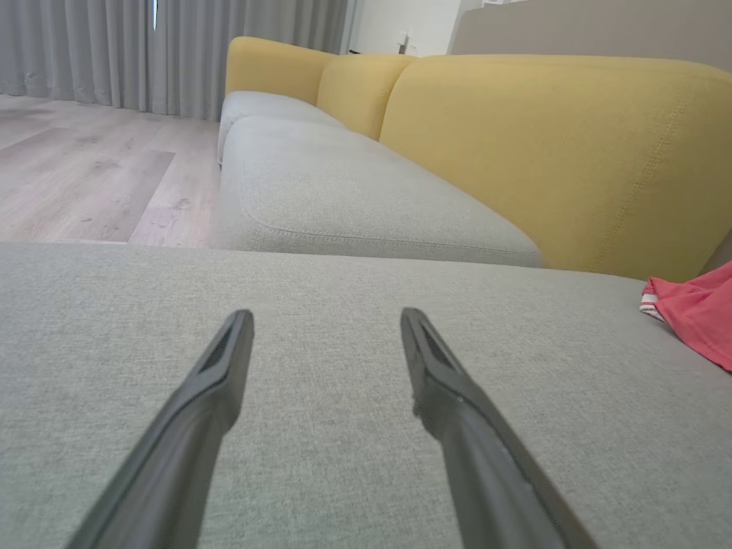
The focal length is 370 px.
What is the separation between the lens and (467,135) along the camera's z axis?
102.5 cm

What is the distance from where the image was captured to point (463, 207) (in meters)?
0.75

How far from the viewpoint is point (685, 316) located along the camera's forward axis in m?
0.37

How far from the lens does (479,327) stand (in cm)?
28.3

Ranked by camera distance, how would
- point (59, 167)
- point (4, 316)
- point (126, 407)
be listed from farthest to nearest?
point (59, 167) > point (4, 316) > point (126, 407)

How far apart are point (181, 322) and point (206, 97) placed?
11.438 feet

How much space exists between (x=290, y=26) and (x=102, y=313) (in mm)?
3569

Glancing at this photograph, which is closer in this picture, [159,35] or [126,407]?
[126,407]

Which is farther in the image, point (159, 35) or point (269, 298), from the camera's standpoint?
point (159, 35)

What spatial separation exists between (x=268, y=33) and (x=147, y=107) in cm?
118.2

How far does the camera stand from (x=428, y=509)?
14.8 cm

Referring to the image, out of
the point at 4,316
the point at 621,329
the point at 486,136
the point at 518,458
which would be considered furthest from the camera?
the point at 486,136

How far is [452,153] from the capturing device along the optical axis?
3.516 feet

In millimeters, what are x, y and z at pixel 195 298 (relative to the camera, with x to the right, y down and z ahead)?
(-114, 16, 238)

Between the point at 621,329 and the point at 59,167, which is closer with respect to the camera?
the point at 621,329

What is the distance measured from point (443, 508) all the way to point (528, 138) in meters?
0.83

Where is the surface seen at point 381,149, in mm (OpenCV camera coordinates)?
(45, -383, 1174)

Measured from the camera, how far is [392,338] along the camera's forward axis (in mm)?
243

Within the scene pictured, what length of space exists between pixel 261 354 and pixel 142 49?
3592 millimetres

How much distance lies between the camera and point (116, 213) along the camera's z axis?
3.878ft

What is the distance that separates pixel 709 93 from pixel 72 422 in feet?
2.77

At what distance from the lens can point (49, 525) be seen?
0.10 metres

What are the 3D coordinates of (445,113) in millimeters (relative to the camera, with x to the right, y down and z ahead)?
(230, -472, 1137)
